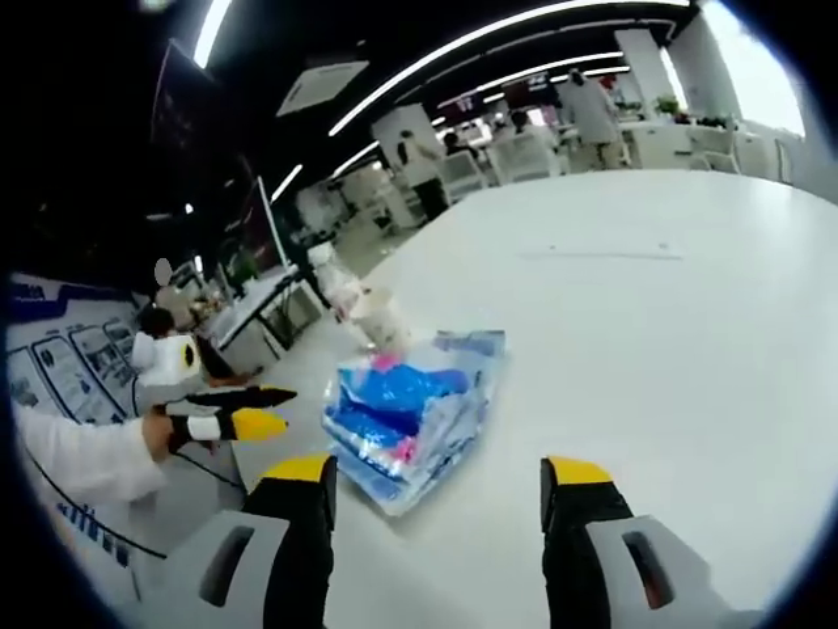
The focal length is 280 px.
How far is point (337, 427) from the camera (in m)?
0.26
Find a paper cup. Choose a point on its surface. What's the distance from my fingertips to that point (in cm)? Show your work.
Where the fingertips would meet: at (456, 440), depth ≈ 12.8 cm
Paper cup: at (373, 313), depth ≈ 34.2 cm
Ahead = object depth − fingertip depth = 34.2 − 12.8 = 21.4 cm
Right of the fingertips ≈ -8.6 cm
Down from the fingertips ≈ -7.2 cm
Straight-line distance = √(ahead² + right² + down²) = √(21.4² + (-8.6)² + (-7.2)²) = 24.2 cm
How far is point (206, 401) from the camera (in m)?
0.22
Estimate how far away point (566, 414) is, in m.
0.21
